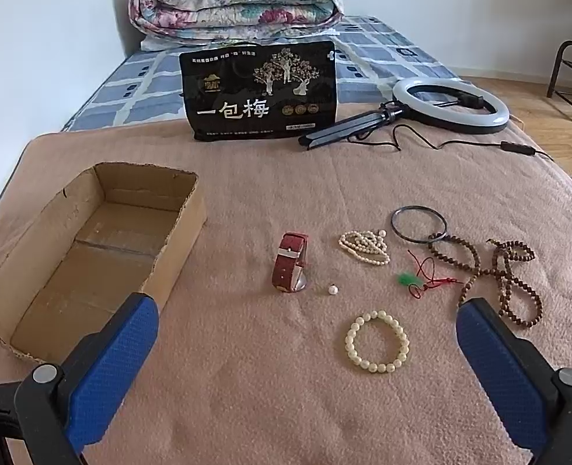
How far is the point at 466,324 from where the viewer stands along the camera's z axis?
100 mm

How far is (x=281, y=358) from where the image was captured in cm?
30.1

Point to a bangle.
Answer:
(419, 225)

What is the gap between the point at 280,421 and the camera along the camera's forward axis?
0.852 feet

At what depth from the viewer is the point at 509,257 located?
0.35m

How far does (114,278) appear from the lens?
357 mm

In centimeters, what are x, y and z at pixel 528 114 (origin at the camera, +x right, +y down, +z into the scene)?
(117.3, -54.3, 138.5)

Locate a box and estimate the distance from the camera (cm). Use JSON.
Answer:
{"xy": [92, 259], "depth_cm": 37.5}

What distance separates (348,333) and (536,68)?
2.27 meters

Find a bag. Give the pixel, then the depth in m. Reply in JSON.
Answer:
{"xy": [258, 90], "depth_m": 0.516}

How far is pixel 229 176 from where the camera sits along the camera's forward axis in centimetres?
49.5

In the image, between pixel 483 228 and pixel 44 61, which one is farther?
pixel 44 61

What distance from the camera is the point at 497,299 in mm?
325

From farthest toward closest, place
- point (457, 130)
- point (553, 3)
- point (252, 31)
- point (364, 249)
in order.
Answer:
point (553, 3) > point (252, 31) > point (457, 130) > point (364, 249)

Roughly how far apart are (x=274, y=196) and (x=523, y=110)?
1613mm

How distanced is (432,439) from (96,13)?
1.16 metres

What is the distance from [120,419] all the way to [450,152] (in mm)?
572

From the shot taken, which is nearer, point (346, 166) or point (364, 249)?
point (364, 249)

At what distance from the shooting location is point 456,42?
156.9cm

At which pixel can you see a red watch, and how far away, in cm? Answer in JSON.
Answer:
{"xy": [290, 263], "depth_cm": 32.1}

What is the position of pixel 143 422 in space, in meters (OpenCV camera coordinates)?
(-0.120, 0.161, 0.256)
